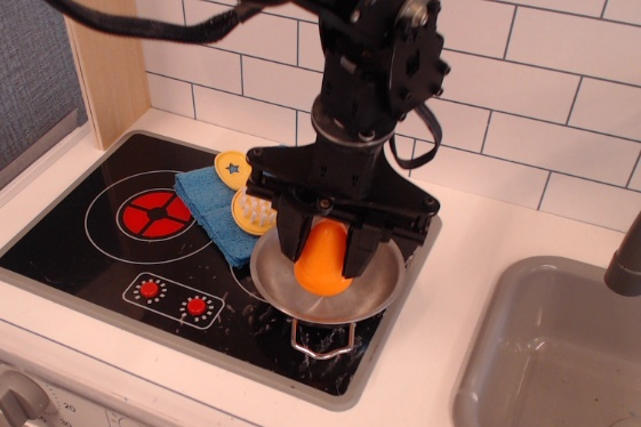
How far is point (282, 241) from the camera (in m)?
0.39
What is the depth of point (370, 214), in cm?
36.4
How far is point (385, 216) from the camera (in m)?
0.36
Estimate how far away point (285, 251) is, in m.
0.40
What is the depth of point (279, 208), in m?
0.37
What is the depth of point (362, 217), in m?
0.37
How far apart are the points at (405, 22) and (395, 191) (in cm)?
11.3
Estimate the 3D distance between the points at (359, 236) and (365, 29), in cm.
13.7
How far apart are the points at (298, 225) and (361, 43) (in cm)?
11.0
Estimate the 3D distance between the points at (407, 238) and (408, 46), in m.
0.12
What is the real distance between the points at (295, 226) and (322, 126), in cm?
7.6
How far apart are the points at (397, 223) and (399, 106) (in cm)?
8.3
